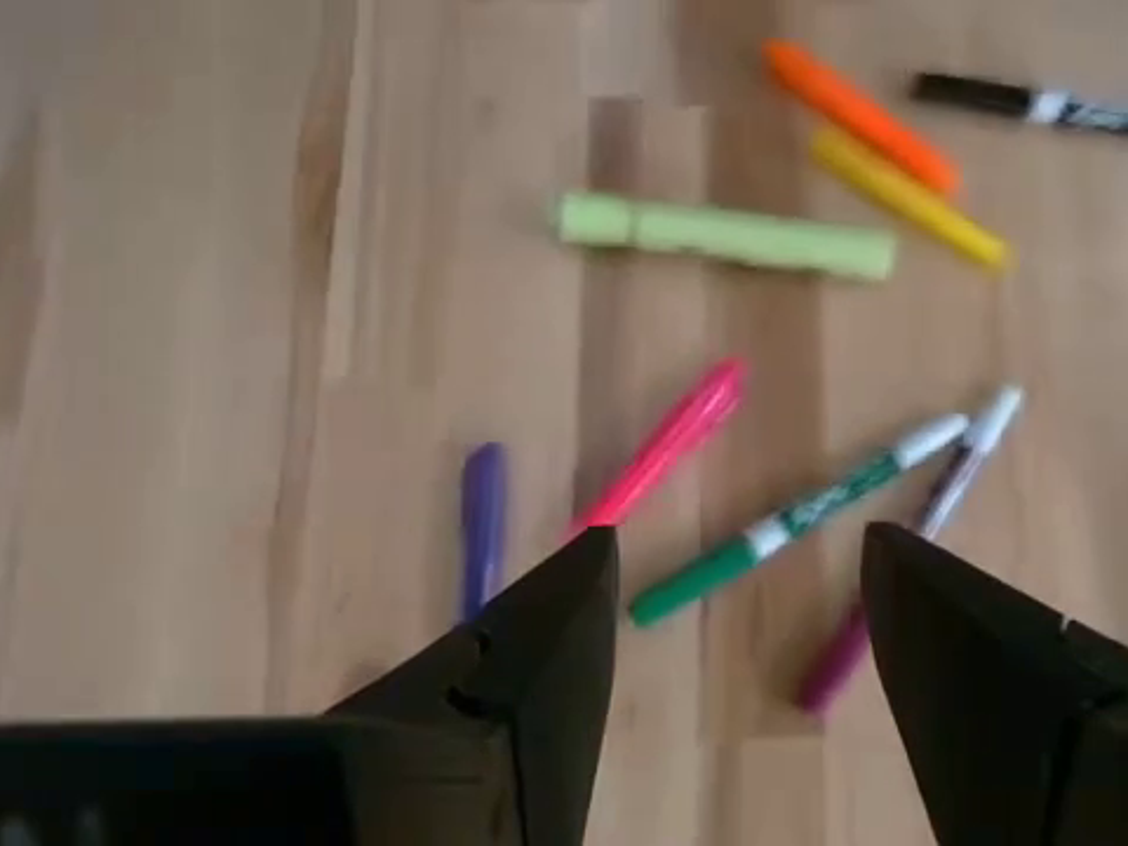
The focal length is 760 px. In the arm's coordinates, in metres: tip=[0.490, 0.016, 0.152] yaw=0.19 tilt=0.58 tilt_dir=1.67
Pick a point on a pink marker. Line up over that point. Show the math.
Pink marker: at (663, 442)
Spot straight below the gripper: (682, 575)
Gap right in the image ≈ -0.007 m
Gap up in the image ≈ 0.045 m
Image right, in the arm's axes = (cos(yaw), sin(yaw)) = (cos(0.19), sin(0.19)) = (0.982, 0.189)
Image up, in the arm's axes = (-sin(yaw), cos(yaw)) = (-0.189, 0.982)
Move = gap right × image right + gap up × image up = -0.007 × (0.982, 0.189) + 0.045 × (-0.189, 0.982) = (-0.015, 0.043) m
Goal = tip + move = (0.490, 0.016) + (-0.015, 0.043) = (0.475, 0.059) m
Distance to move = √((-0.015)² + 0.043²) = 0.046 m
Lined up before the move (within 0.02 m)? 0.046 ≥ 0.02, so no
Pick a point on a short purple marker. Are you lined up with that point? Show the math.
Short purple marker: at (480, 508)
Spot straight below the gripper: (682, 575)
Gap right in the image ≈ -0.067 m
Gap up in the image ≈ 0.022 m
Image right, in the arm's axes = (cos(yaw), sin(yaw)) = (cos(0.19), sin(0.19)) = (0.982, 0.189)
Image up, in the arm's axes = (-sin(yaw), cos(yaw)) = (-0.189, 0.982)
Move = gap right × image right + gap up × image up = -0.067 × (0.982, 0.189) + 0.022 × (-0.189, 0.982) = (-0.070, 0.009) m
Goal = tip + move = (0.490, 0.016) + (-0.070, 0.009) = (0.420, 0.025) m
Distance to move = √((-0.070)² + 0.009²) = 0.071 m
Lined up (within 0.02 m)? 0.071 ≥ 0.02, so no
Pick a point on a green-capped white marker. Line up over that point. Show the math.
Green-capped white marker: at (800, 518)
Spot straight below the gripper: (682, 575)
Gap right in the image ≈ 0.039 m
Gap up in the image ≈ 0.020 m
Image right, in the arm's axes = (cos(yaw), sin(yaw)) = (cos(0.19), sin(0.19)) = (0.982, 0.189)
Image up, in the arm's axes = (-sin(yaw), cos(yaw)) = (-0.189, 0.982)
Move = gap right × image right + gap up × image up = 0.039 × (0.982, 0.189) + 0.020 × (-0.189, 0.982) = (0.035, 0.027) m
Goal = tip + move = (0.490, 0.016) + (0.035, 0.027) = (0.525, 0.043) m
Distance to move = √(0.035² + 0.027²) = 0.044 m
Lined up before the move (within 0.02 m)? 0.044 ≥ 0.02, so no
